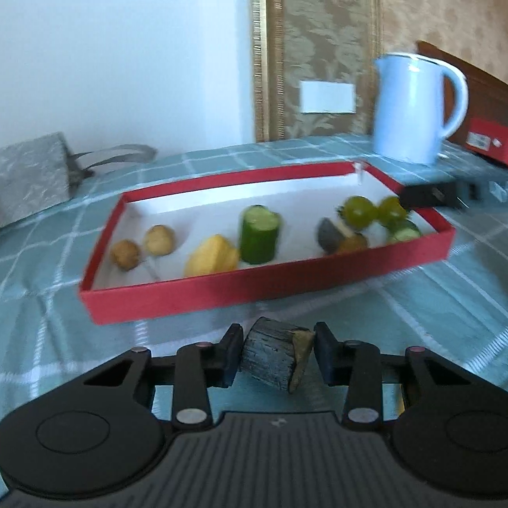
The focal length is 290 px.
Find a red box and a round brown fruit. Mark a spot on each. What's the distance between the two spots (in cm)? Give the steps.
Red box: at (149, 300), depth ~ 18.3 cm
Round brown fruit: at (160, 237), depth ~ 24.2 cm
Gap in the image plane ~ 5.0 cm
Depth gap = 24.2 - 18.3 = 5.9 cm
Total distance = sqrt(gap in the image plane**2 + depth gap**2) = sqrt(5.0**2 + 5.9**2) = 7.7 cm
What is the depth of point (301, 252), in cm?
26.0
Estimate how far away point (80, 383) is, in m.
0.06
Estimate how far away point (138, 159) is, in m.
0.52
